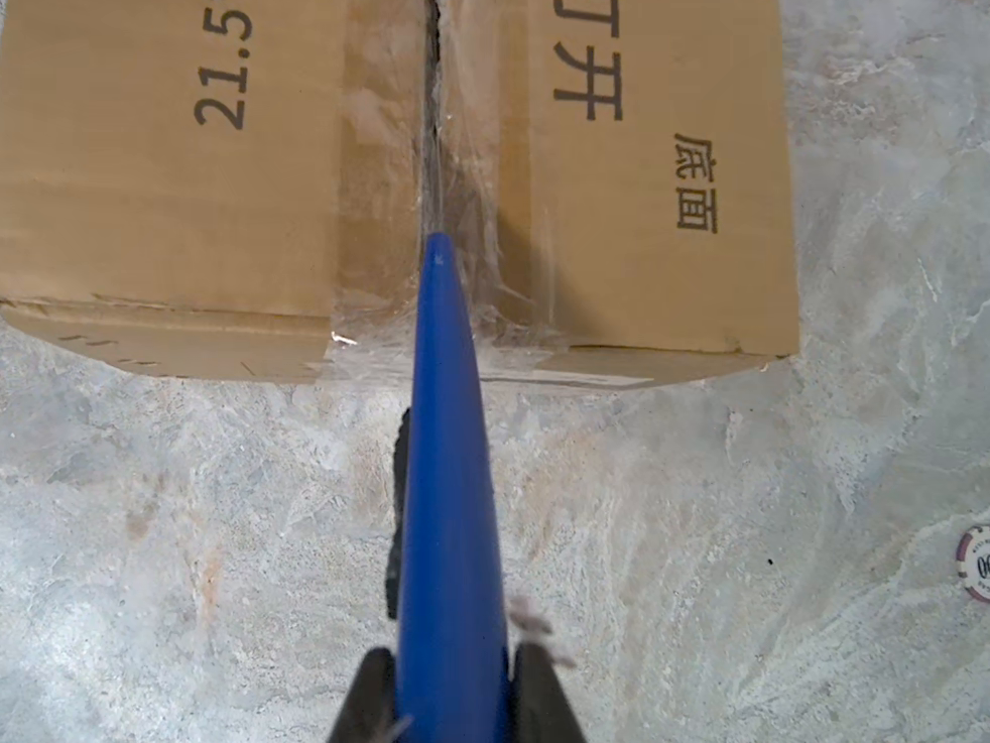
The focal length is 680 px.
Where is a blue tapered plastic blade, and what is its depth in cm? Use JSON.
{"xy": [452, 658], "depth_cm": 7.9}
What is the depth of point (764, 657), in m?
0.363
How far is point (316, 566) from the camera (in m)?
0.329
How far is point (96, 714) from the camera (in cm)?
30.4
